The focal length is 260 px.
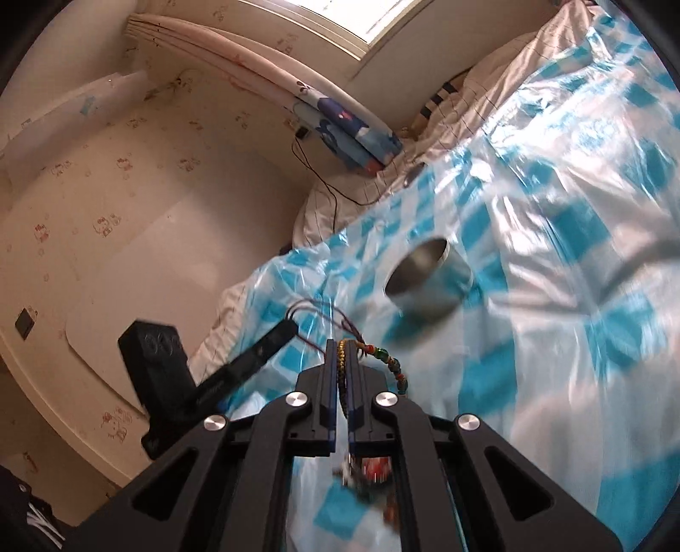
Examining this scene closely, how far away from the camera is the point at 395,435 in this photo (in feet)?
0.216

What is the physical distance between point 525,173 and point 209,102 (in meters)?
1.646

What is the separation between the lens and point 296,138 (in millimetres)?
1130

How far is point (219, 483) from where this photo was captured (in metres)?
0.048

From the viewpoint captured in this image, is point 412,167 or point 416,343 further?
point 412,167

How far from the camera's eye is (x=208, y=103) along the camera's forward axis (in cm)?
113.2

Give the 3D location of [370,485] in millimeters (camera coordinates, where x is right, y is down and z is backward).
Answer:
(23, 162, -165)

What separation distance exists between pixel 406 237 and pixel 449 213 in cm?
9.5

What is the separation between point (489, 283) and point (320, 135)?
985mm

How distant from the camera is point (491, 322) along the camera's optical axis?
0.191 meters

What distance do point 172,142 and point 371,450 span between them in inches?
60.97

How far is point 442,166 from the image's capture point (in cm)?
56.8

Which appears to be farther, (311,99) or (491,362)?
(311,99)

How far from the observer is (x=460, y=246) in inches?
12.54

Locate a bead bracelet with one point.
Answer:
(393, 365)

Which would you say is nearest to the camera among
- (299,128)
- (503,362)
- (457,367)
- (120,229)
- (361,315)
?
(503,362)

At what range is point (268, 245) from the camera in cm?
114.1

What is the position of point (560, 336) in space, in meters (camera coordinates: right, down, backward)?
(0.142, 0.034, -0.123)
